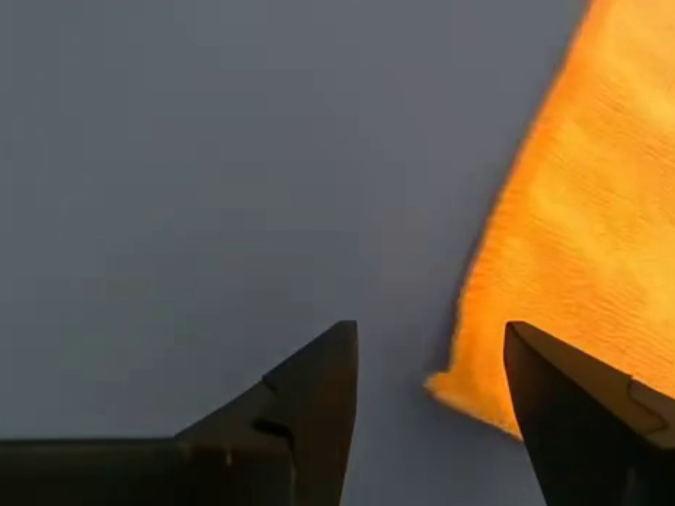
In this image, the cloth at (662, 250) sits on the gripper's right.
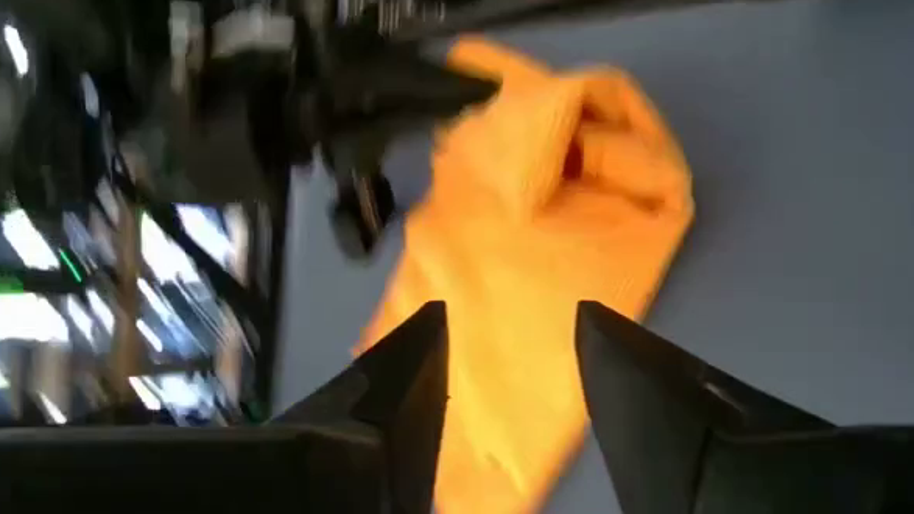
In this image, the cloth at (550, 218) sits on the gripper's right.
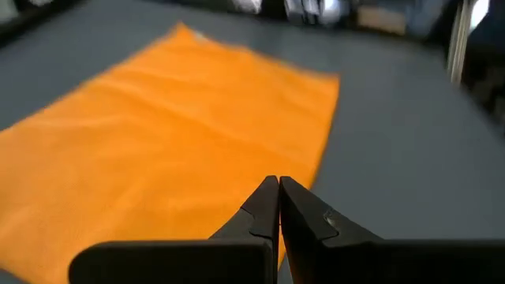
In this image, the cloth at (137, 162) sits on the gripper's left.
